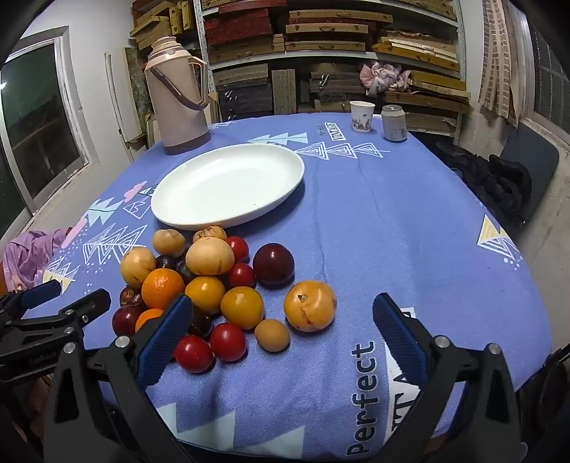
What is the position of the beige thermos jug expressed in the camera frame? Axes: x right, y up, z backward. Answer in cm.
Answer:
-28.7, 36.3, -48.7
